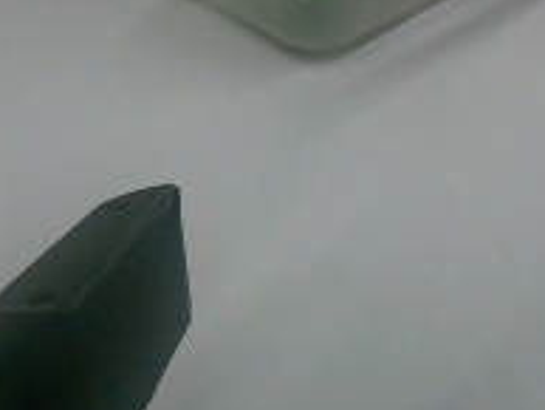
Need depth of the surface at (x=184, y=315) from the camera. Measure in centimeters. 10.8
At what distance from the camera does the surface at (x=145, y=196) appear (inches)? 4.1
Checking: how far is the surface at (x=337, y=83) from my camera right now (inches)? 9.7
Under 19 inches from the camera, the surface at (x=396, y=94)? yes
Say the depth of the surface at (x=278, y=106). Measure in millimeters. 240
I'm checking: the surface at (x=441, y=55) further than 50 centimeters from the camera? no
